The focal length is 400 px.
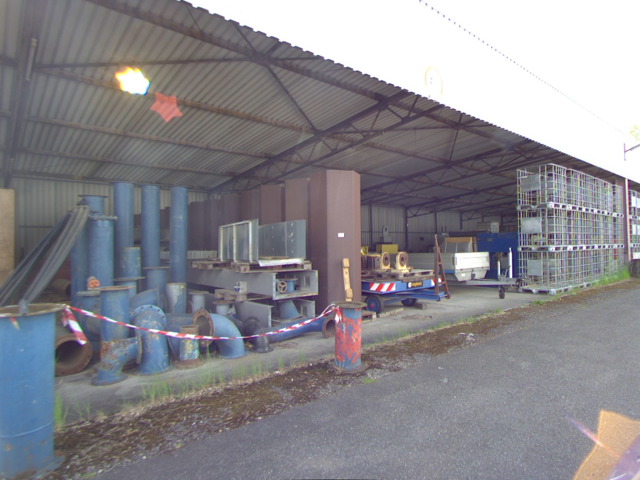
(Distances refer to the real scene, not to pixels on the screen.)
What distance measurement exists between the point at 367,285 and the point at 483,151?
11.2 metres

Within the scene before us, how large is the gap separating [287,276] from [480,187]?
68.1 feet

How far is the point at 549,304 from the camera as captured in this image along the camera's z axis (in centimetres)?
885

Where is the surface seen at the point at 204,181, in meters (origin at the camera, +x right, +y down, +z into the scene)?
(-5.26, -2.57, 18.27)

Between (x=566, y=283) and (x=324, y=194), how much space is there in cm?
836

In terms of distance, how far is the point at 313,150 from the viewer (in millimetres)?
13086

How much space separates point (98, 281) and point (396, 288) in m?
4.97

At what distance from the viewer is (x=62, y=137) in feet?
39.7

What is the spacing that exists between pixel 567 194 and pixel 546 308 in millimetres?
4441

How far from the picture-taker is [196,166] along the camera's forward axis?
16017 millimetres

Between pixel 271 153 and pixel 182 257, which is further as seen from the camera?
pixel 271 153

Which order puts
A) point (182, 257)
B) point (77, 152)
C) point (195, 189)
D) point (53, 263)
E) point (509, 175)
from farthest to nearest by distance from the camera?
point (509, 175) → point (195, 189) → point (77, 152) → point (182, 257) → point (53, 263)

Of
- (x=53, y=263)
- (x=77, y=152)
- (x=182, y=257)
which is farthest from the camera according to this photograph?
(x=77, y=152)

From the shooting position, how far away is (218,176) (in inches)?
695

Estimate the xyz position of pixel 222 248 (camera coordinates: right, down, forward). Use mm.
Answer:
(-1835, 150, 7580)

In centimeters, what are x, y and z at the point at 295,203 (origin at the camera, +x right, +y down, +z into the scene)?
(-47, -70, 790)

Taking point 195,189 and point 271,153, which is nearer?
point 271,153

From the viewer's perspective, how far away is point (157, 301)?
649 centimetres

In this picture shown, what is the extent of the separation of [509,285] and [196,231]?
28.5 ft

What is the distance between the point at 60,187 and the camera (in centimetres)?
1567

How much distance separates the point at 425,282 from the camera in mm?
8270

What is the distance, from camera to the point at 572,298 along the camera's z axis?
9.70 m
